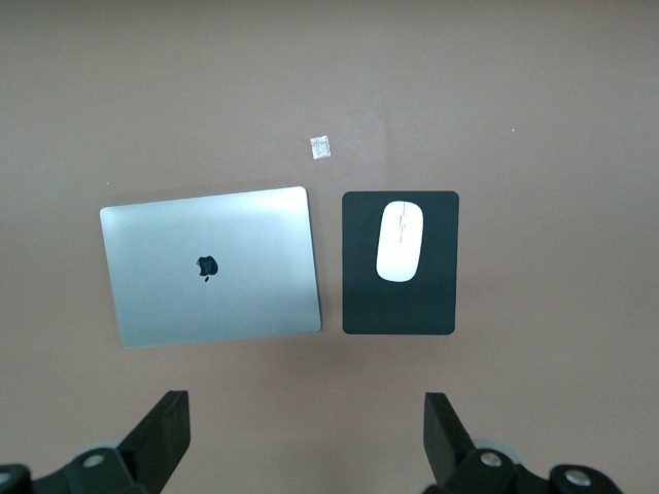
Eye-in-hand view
For alignment with the mouse, how much vertical motion in the tool frame does the gripper need (metres)? up 0.061 m
How far is the mouse displaced sideways from the gripper fingers (metres)? right 0.108 m
